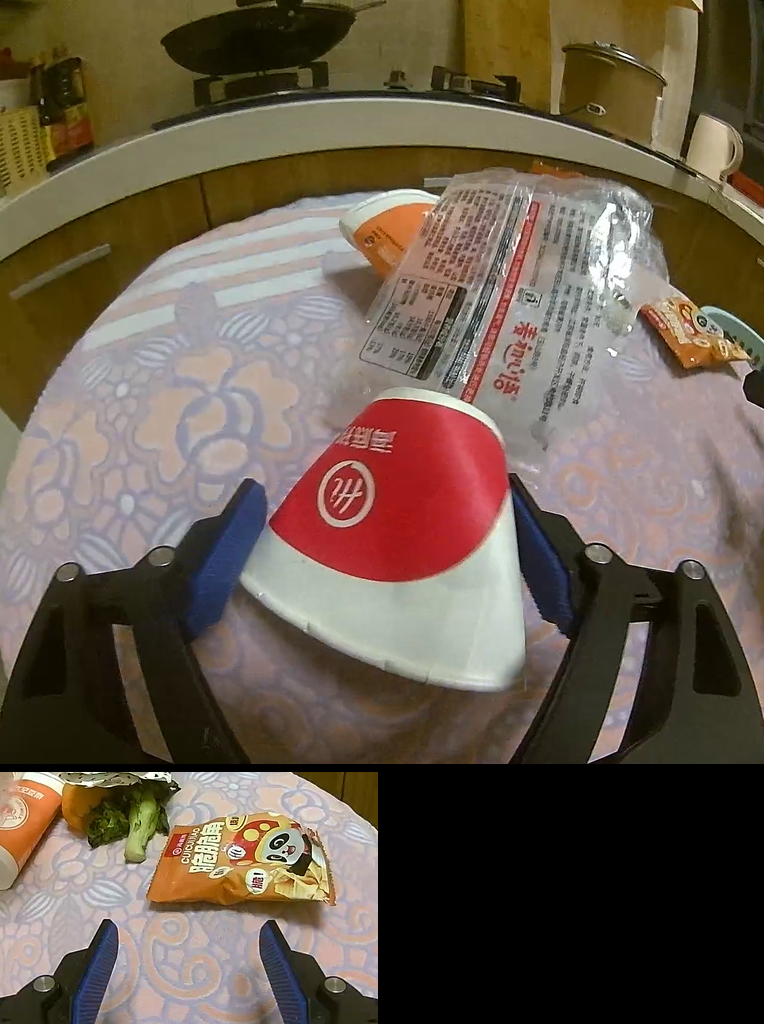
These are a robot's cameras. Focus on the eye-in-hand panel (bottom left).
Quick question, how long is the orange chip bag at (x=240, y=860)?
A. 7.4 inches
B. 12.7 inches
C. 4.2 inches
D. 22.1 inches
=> C
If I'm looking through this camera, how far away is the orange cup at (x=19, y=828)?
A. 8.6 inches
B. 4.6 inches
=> A
